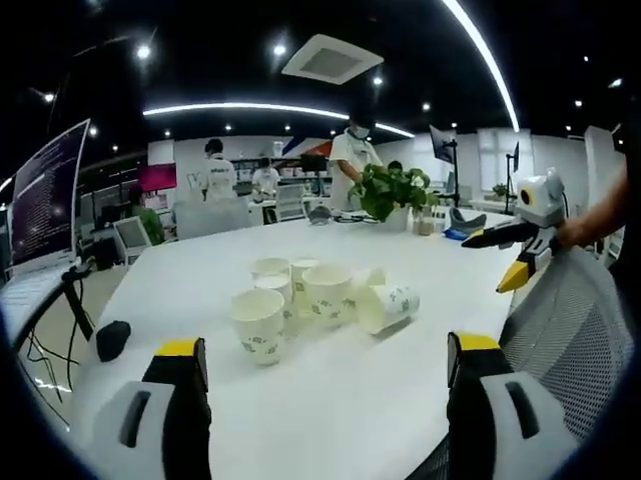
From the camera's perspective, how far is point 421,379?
19.0 cm

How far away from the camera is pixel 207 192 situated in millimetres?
2050

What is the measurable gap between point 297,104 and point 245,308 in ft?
15.501

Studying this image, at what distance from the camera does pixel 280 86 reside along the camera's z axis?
303.2 cm

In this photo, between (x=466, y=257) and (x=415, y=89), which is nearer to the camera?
(x=466, y=257)

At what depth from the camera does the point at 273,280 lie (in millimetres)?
296

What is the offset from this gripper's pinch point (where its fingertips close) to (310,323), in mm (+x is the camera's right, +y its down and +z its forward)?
(-20, 88, 201)

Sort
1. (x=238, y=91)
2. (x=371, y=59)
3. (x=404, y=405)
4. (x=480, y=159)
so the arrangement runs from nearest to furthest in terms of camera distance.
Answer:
(x=404, y=405), (x=371, y=59), (x=238, y=91), (x=480, y=159)

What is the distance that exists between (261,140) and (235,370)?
6050 mm

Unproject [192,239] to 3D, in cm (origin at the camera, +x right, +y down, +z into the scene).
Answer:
(-71.5, 0.4, 98.8)

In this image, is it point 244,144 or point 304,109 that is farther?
point 244,144

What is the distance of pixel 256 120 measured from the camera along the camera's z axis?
14.888ft

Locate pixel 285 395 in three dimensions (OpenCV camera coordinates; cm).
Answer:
(-4.4, 17.6, 18.7)

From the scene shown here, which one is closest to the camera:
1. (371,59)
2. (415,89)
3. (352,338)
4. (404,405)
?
(404,405)

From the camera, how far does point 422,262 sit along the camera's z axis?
1.785 ft

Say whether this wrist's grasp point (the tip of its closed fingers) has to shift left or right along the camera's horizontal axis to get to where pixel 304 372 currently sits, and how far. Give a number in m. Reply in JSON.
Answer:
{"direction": "left", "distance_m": 0.022}

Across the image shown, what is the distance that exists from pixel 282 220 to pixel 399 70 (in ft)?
10.557

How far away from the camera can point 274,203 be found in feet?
10.244

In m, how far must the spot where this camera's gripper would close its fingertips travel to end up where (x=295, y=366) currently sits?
0.161

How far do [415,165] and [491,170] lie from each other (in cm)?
230.6

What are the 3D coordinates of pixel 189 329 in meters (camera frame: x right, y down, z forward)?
(-0.237, 0.159, 0.290)

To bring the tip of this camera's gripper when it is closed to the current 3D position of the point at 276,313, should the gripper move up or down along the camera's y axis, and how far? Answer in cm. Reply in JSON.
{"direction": "down", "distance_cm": 3.2}

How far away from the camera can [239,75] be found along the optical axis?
239.2cm

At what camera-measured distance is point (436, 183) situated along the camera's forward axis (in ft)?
16.901

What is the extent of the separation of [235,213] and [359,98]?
13.395 feet

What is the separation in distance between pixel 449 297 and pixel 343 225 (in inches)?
30.50
